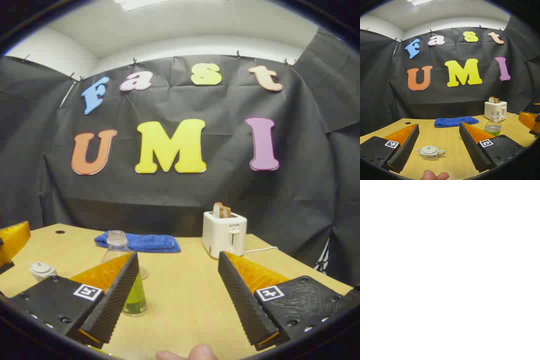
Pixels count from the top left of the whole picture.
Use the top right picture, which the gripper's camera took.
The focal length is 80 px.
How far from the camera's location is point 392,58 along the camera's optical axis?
83.9 centimetres

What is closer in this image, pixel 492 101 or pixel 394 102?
pixel 492 101

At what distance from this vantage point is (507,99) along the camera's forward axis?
26.44 inches

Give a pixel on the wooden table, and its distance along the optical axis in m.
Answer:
(443,140), 0.345 m

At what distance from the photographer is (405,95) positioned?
780mm

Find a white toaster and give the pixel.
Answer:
(495, 110)

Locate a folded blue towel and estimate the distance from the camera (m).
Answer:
(455,121), 0.580 m

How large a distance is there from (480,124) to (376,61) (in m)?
1.324

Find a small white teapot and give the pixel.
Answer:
[430,152]

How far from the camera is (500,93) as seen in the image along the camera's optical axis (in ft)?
2.253

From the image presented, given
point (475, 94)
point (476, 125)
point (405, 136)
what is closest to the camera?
point (405, 136)

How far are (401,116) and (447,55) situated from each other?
96.5cm

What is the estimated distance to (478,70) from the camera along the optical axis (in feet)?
2.398

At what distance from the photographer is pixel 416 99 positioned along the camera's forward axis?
0.764 metres

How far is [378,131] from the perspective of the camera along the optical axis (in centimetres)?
30.5

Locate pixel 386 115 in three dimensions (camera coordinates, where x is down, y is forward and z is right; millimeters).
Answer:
(337, 670, -732)

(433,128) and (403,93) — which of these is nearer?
(433,128)

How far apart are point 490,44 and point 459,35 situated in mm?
415

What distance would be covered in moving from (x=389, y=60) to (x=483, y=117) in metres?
1.360

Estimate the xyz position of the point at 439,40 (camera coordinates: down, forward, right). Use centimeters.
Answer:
(-74.5, 85.2, -11.1)

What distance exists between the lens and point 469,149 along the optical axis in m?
0.077
